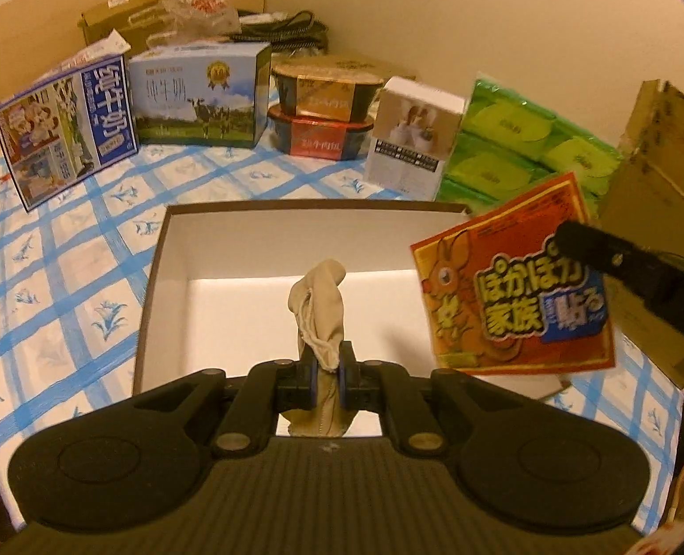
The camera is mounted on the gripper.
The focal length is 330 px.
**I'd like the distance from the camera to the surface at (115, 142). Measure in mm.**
502 mm

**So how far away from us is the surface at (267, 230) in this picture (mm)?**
344 mm

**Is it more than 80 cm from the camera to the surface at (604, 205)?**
nope

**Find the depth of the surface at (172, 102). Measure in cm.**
51.9 cm

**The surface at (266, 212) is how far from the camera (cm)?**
32.6 cm

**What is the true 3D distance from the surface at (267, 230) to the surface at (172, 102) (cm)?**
42.4 cm

